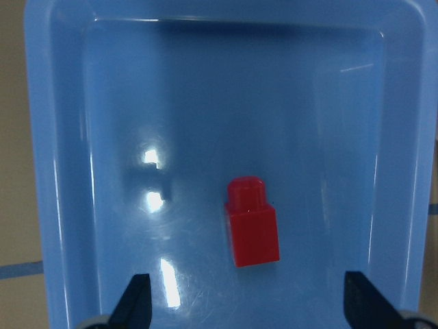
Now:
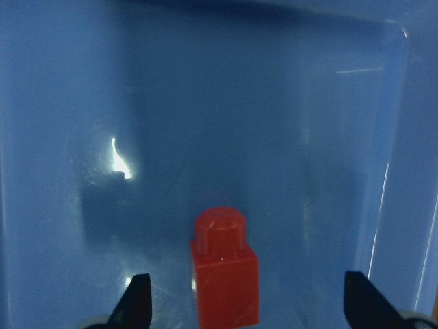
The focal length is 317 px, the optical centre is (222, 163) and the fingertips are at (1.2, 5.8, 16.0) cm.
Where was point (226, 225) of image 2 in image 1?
[249, 185]
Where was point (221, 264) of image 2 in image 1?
[247, 214]
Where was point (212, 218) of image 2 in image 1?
[239, 182]
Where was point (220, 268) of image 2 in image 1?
[247, 216]
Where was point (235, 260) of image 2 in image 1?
[258, 211]
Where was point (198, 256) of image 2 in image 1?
[230, 209]
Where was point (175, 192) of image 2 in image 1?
[211, 167]
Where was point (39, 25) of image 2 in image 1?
[112, 54]
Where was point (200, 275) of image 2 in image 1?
[232, 222]
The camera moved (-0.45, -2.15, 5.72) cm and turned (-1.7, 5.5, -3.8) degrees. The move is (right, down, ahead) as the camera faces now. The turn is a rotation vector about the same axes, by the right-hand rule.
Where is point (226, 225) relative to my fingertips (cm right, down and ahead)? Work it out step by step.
Match in image 1: (249, 185)
Lens distortion: small
Without the rotation = (249, 185) rotated by (1.7, -5.5, 3.8) degrees = (217, 176)
Shift in y = 176 − 225 = -49 px
Pixels from centre = 176 − 163 = 13 px
Depth = (focal length × move down − pixels from centre × move ahead) ÷ shift = (317 × (-2.15) − 13 × 5.72) ÷ (-49) = (-681.55 − 74.36) ÷ (-49) = -755.91 ÷ (-49) = 15.4 cm
Right of the camera = (x − centre x) × depth ÷ focal length = (226 − 222) × 15.4 ÷ 317 = 0.2 cm
Down from the camera = (y − centre y) × depth ÷ focal length = (225 − 163) × 15.4 ÷ 317 = 3.0 cm
Offset = (right, down, depth) − fingertips = (0.2, 3.0, 15.4) − (1.2, 5.8, 16.0) = (-1.0, -2.8, -0.6) cm
Would the fingertips close on that exact spot? no
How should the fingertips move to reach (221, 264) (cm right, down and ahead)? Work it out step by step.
Match in image 1: (247, 214)
Lens distortion: small
Without the rotation = (247, 214) rotated by (1.7, -5.5, 3.8) degrees = (213, 205)
Shift in y = 205 − 264 = -59 px
Pixels from centre = 205 − 163 = 42 px
Depth = (focal length × move down − pixels from centre × move ahead) ÷ shift = (317 × (-2.15) − 42 × 5.72) ÷ (-59) = (-681.55 − 240.24) ÷ (-59) = -921.79 ÷ (-59) = 15.6 cm
Right of the camera = (x − centre x) × depth ÷ focal length = (221 − 222) × 15.6 ÷ 317 = 0.0 cm
Down from the camera = (y − centre y) × depth ÷ focal length = (264 − 163) × 15.6 ÷ 317 = 5.0 cm
Offset = (right, down, depth) − fingertips = (0.0, 5.0, 15.6) − (1.2, 5.8, 16.0) = (-1.2, -0.8, -0.4) cm
Would the fingertips close on that exact spot? yes
